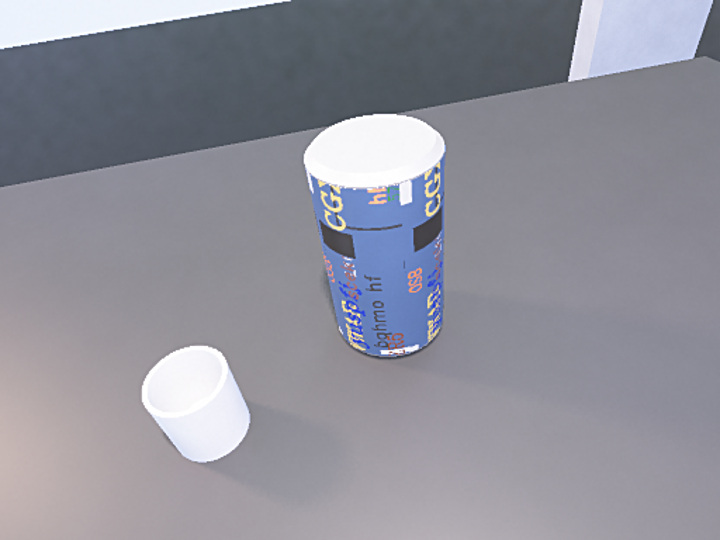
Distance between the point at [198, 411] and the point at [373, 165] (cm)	13.5 cm
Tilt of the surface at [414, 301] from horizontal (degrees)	90°
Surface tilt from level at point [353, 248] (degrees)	90°
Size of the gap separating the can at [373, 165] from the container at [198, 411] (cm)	6.7 cm
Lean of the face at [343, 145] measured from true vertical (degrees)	90°
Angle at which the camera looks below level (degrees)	41°
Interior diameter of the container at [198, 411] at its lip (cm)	3.6 cm
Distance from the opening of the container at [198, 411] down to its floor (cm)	3.9 cm
